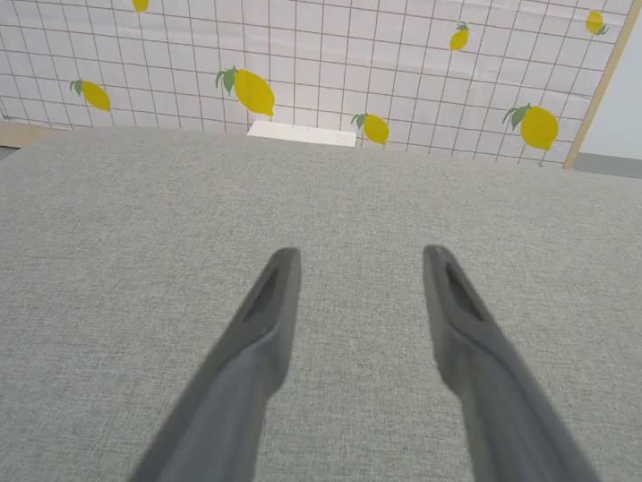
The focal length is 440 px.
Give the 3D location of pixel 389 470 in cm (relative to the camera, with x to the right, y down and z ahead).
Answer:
(2.8, 9.4, 17.8)

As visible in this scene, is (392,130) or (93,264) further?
(392,130)

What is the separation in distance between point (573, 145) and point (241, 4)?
72.0 cm

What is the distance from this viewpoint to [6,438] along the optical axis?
0.19m

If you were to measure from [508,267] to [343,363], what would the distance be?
0.432 feet

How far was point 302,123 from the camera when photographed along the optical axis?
0.92 metres

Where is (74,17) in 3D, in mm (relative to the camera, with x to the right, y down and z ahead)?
(-473, -431, 835)

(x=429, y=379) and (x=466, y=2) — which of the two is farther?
(x=466, y=2)

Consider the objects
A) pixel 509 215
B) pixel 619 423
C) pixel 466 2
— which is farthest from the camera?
pixel 466 2

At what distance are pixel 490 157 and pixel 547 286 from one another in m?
0.72

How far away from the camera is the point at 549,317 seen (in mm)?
241

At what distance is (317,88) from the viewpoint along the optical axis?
867 millimetres

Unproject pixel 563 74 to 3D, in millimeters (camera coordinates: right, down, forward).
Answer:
(465, -320, 793)

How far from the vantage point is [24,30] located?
862mm

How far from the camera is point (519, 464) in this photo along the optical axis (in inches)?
2.39

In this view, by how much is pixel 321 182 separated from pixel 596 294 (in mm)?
209

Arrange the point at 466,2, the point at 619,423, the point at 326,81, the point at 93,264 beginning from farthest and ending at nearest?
the point at 326,81 → the point at 466,2 → the point at 93,264 → the point at 619,423

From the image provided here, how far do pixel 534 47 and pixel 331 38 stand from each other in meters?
0.38

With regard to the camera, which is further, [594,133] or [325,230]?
[594,133]

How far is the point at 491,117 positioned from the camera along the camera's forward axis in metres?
0.86

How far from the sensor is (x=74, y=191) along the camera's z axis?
33.0 cm

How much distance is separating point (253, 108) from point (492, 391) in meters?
0.91

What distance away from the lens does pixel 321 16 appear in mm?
781
